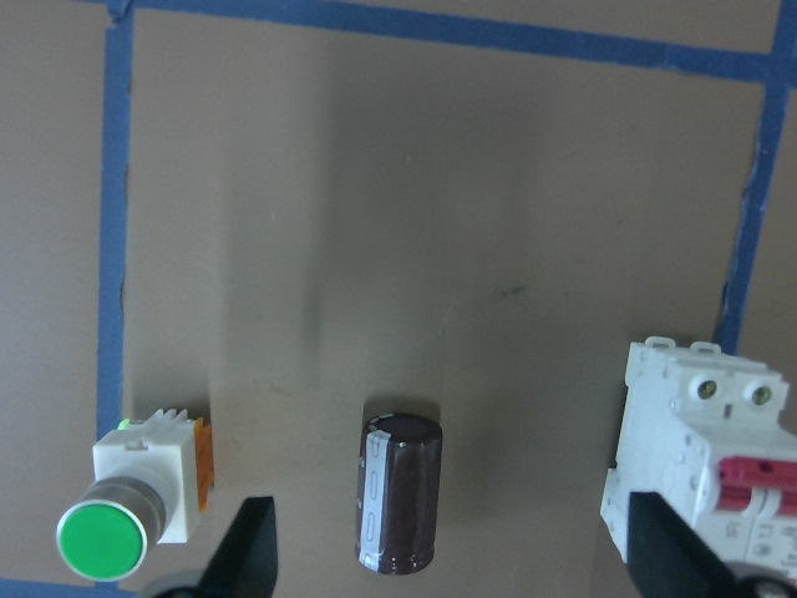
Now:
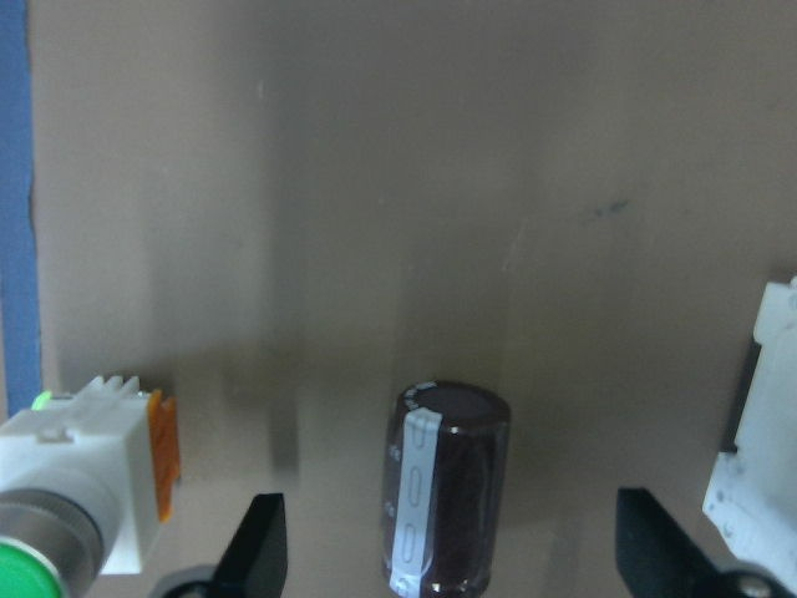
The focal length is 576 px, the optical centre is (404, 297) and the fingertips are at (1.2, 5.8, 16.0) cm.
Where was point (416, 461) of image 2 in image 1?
[374, 467]
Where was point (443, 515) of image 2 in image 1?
[393, 504]
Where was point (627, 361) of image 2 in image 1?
[532, 398]
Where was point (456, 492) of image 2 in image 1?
[401, 488]
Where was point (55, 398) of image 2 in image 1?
[132, 423]
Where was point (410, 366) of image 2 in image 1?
[376, 403]
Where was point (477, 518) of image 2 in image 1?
[418, 508]
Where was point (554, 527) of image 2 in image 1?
[488, 526]
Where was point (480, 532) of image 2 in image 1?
[421, 518]
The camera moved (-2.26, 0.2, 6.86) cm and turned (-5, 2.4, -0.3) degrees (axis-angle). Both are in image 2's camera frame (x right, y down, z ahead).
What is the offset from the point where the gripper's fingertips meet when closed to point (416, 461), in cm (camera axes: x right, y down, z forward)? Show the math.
Match in image 1: (374, 467)
Lens distortion: small
Corrected for the turn = (374, 467) rotated by (5, -2.4, 0.3) degrees = (350, 414)
Parallax in x = 350 - 416 = -66 px
Pixels from centre = 350 - 404 = -54 px
Depth = (focal length * move right - pixels from centre * move ahead) / parallax = (576 * (-2.26) - (-54) * 6.86) / (-66) = (-1301.76 - (-370.44)) / (-66) = -931.32 / (-66) = 14.1 cm
Right of the camera = (x - centre x) * depth / focal length = (416 - 404) * 14.1 / 576 = 0.3 cm
Down from the camera = (y - centre y) * depth / focal length = (461 - 297) * 14.1 / 576 = 4.0 cm
From the fingertips = (right, down, depth) - fingertips = (0.3, 4.0, 14.1) - (1.2, 5.8, 16.0) = (-0.9, -1.8, -1.9) cm
Would closing now pinch that exact spot? no
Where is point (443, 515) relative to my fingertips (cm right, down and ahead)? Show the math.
Match in image 1: (393, 504)
Lens distortion: small
Corrected for the turn = (393, 504) rotated by (5, -2.4, 0.3) degrees = (369, 449)
Parallax in x = 369 - 443 = -74 px
Pixels from centre = 369 - 404 = -35 px
Depth = (focal length * move right - pixels from centre * move ahead) / parallax = (576 * (-2.26) - (-35) * 6.86) / (-74) = (-1301.76 - (-240.1)) / (-74) = -1061.66 / (-74) = 14.3 cm
Right of the camera = (x - centre x) * depth / focal length = (443 - 404) * 14.3 / 576 = 1.0 cm
Down from the camera = (y - centre y) * depth / focal length = (515 - 297) * 14.3 / 576 = 5.4 cm
From the fingertips = (right, down, depth) - fingertips = (1.0, 5.4, 14.3) - (1.2, 5.8, 16.0) = (-0.2, -0.4, -1.7) cm
Would closing now pinch that exact spot? yes
